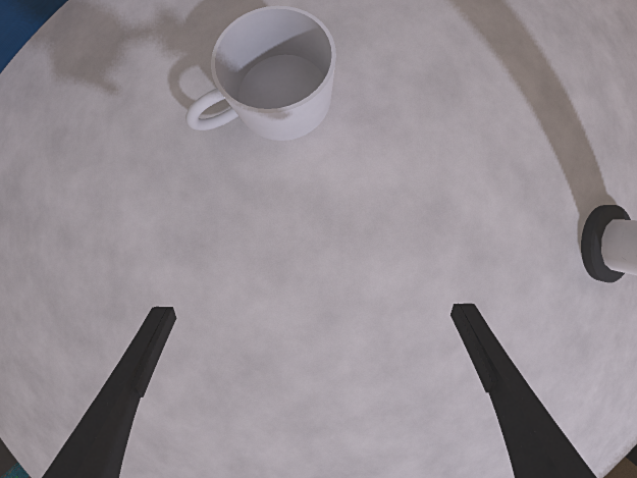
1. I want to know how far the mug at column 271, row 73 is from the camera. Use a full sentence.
The mug at column 271, row 73 is at a depth of 27.7 cm.
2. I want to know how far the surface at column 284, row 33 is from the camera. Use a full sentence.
The surface at column 284, row 33 is at a depth of 23.6 cm.
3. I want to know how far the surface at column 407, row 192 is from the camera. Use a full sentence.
The surface at column 407, row 192 is at a depth of 28.9 cm.
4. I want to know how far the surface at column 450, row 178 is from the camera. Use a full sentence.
The surface at column 450, row 178 is at a depth of 28.9 cm.
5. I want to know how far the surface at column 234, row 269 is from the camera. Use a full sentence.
The surface at column 234, row 269 is at a depth of 29.3 cm.
